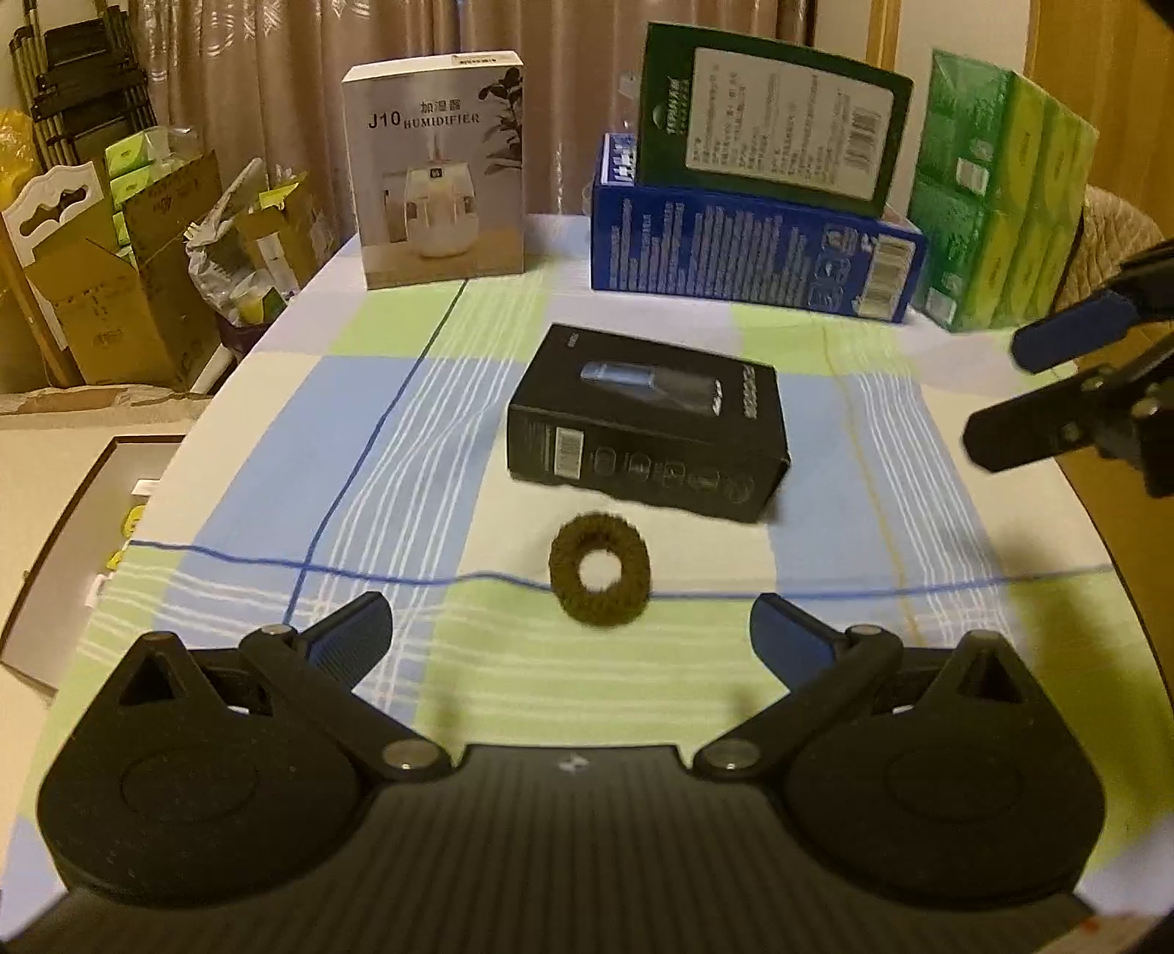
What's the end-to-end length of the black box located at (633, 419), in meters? Probably 0.126 meters.
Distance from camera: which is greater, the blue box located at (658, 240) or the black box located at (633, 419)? It would be the blue box.
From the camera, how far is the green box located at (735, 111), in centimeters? I'd say 31.2 centimeters.
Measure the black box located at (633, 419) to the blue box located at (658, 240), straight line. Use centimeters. The distance is about 21.1 centimeters.
